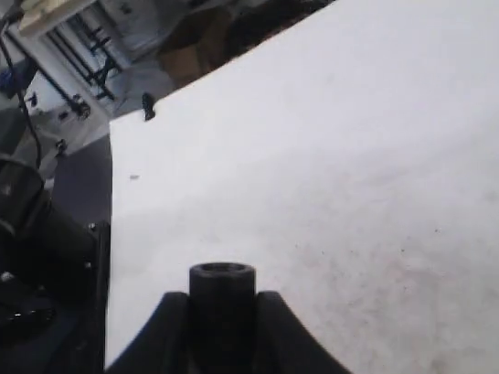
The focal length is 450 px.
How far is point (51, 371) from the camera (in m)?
0.51
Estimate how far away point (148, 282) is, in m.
0.52
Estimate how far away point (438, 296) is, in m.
0.36
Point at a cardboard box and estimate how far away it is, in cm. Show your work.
Position in the image: (192, 52)
Endpoints: (161, 64), (228, 27)
Size in the image = sqrt((228 - 161)^2 + (64 - 27)^2) = 77 px
Actual size: about 35.7 cm
Distance from the camera = focal length * actual size / size in the image = 450 * 35.7 / 77 = 208.6 cm
